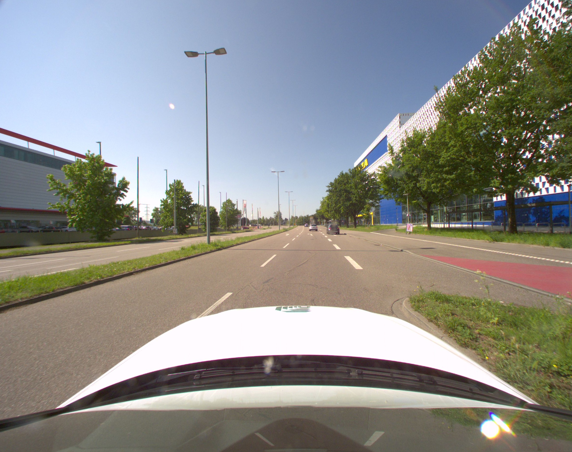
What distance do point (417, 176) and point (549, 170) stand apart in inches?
485

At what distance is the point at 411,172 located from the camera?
87.1 ft

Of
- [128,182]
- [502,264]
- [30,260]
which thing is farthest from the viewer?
[128,182]

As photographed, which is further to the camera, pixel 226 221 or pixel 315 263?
pixel 226 221

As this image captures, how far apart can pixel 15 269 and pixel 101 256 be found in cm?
331

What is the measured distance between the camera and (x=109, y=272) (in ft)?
20.0

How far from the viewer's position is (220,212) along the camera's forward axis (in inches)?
2610

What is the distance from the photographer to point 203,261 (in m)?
8.73

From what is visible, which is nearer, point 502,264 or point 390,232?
point 502,264

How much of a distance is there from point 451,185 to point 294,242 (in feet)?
59.3

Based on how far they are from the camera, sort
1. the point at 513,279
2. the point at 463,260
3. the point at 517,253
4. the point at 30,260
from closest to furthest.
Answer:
the point at 513,279 → the point at 463,260 → the point at 517,253 → the point at 30,260

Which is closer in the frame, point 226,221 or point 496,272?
point 496,272

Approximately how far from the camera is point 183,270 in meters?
7.06

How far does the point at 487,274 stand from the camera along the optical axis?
6.43 metres

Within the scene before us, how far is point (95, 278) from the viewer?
18.1 feet

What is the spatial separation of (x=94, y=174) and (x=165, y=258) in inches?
987

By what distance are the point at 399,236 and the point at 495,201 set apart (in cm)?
2444

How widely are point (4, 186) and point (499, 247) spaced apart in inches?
3996

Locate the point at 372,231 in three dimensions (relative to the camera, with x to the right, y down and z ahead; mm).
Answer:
(12474, 1023, 32500)

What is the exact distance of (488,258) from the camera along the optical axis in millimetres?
8574

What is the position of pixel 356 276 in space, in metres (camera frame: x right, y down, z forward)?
(1.97, 1.52, 6.39)

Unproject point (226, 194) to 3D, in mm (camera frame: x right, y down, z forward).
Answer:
(-18620, -8707, 62538)

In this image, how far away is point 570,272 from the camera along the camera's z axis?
606 cm
